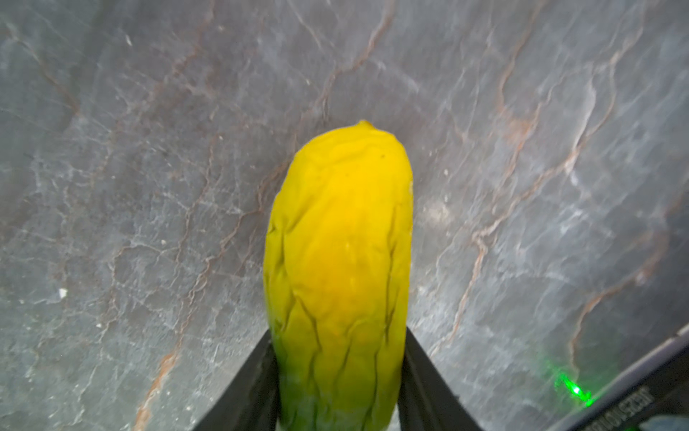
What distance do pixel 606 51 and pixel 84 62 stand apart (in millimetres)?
210

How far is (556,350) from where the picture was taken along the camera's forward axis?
0.12 meters

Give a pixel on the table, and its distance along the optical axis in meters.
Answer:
(130, 149), 0.101 meters

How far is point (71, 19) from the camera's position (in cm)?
9.3

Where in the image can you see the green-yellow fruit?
(339, 231)

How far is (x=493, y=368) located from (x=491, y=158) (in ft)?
0.32

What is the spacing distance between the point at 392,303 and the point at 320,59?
8.9 cm

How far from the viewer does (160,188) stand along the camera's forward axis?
4.10 inches

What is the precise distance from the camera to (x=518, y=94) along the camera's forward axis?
0.10 metres

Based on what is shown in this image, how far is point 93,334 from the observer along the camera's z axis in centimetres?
11.5

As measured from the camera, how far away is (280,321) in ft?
0.22

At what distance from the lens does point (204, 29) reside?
95mm

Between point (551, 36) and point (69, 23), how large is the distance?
0.625ft

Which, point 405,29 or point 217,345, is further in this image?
point 217,345

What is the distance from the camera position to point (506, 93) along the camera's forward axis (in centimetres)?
10.0

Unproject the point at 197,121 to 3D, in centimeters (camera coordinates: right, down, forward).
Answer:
(-5.8, -3.3, 10.0)

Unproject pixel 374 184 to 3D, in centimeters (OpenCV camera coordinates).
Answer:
(1.0, -0.6, 6.6)
